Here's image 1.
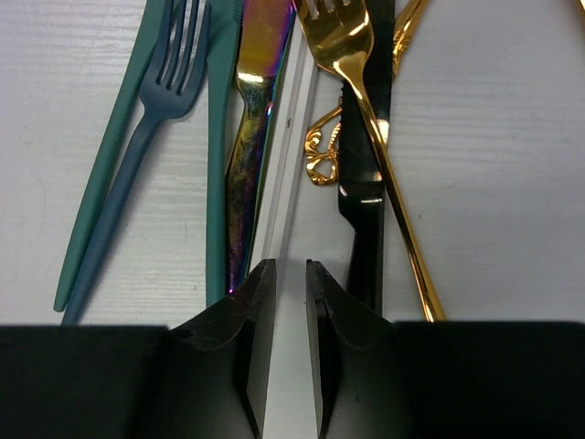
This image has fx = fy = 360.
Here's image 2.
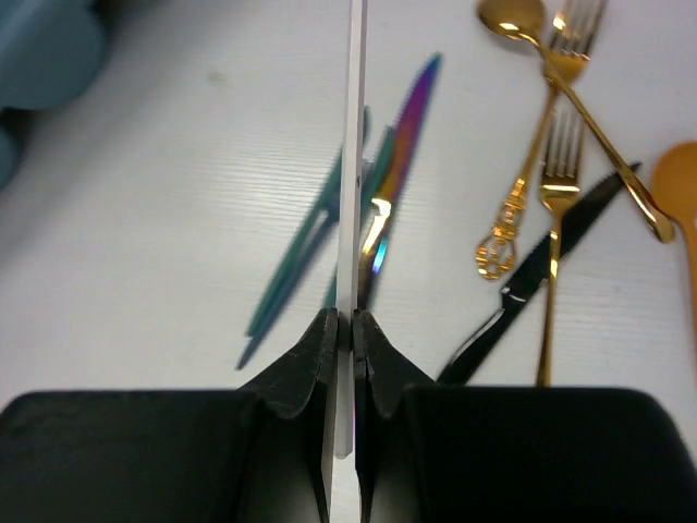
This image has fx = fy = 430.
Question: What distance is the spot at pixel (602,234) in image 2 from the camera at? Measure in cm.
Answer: Maybe 26.7 cm.

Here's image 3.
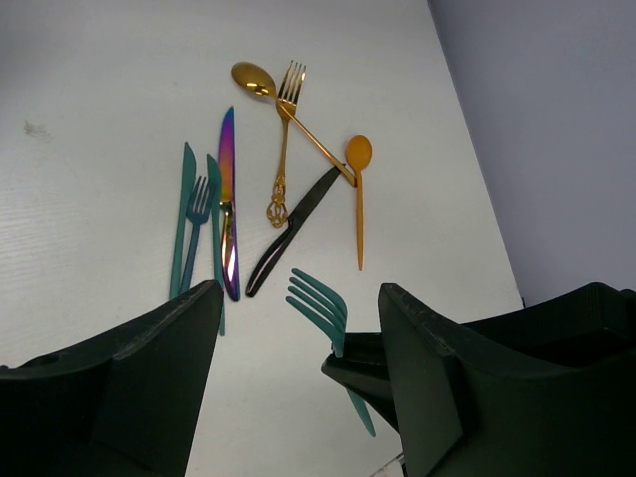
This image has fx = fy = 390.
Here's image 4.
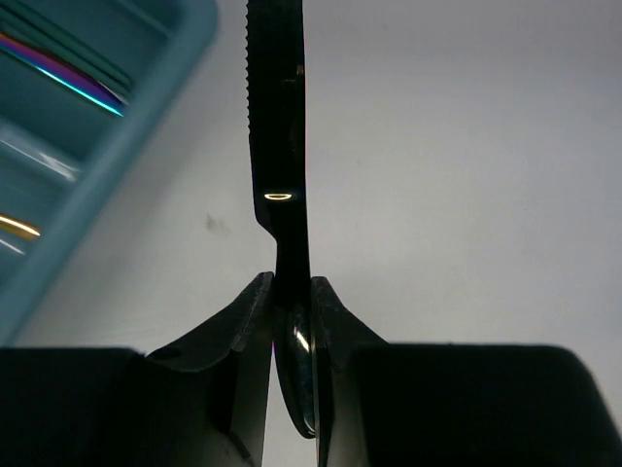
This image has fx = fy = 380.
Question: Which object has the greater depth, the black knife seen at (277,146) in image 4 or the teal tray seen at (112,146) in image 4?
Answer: The teal tray, it's more distant.

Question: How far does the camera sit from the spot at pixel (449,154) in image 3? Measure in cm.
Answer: The depth is 62.8 cm.

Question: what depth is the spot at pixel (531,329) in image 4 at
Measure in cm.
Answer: It's roughly 41.8 cm from the lens.

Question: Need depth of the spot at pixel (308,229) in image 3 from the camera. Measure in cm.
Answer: It's 46.2 cm away.

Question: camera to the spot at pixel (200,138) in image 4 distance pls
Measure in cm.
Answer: Depth: 31.1 cm.

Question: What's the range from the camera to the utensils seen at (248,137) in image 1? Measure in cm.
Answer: Maybe 14.6 cm.

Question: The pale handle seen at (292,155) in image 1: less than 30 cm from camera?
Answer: Yes

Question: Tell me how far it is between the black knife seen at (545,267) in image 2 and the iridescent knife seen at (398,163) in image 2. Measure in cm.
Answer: Roughly 11.9 cm.

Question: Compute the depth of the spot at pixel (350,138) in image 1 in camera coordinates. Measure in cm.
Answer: That's 14.2 cm.

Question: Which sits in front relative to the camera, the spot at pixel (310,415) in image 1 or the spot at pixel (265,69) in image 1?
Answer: The spot at pixel (265,69) in image 1 is nearer.

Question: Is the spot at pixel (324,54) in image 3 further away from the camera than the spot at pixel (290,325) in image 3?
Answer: Yes

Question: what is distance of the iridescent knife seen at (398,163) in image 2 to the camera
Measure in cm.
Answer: 30.2 cm.

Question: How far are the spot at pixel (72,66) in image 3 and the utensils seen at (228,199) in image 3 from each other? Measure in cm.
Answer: Best guess: 18.7 cm.

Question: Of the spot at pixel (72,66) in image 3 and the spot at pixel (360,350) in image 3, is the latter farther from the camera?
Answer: No

